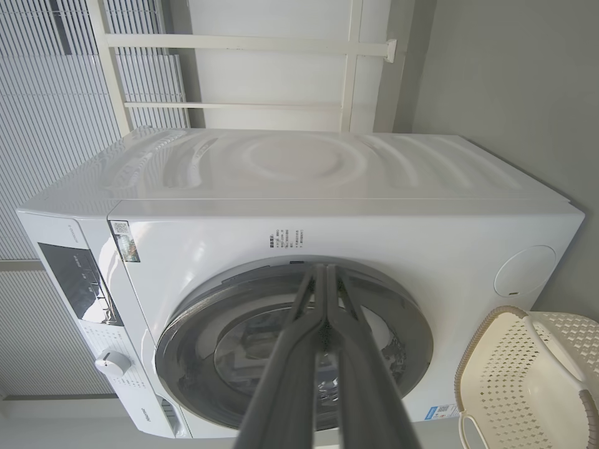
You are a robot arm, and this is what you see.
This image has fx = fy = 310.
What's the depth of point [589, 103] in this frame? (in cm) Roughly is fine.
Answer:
41
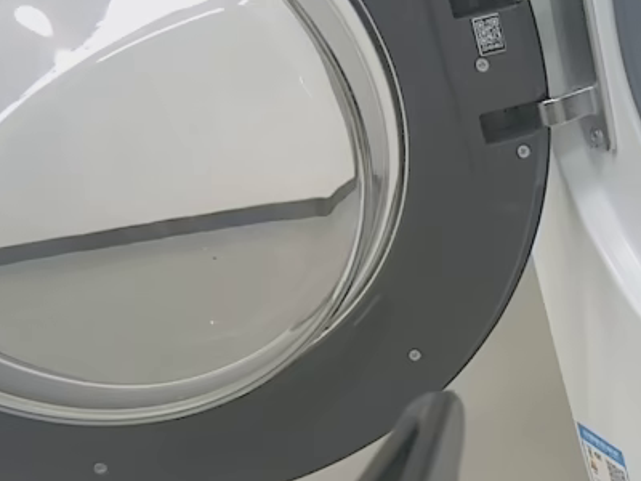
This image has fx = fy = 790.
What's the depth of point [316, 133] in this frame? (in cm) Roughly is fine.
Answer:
42
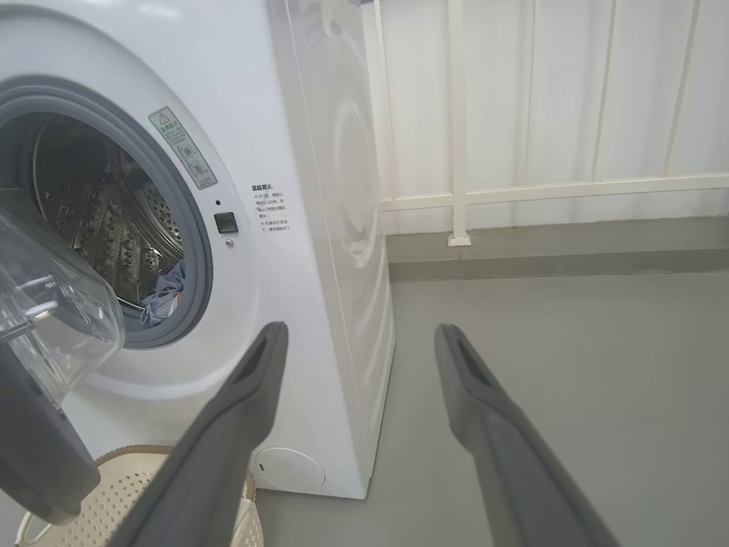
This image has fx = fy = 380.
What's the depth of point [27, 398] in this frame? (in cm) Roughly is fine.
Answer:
20
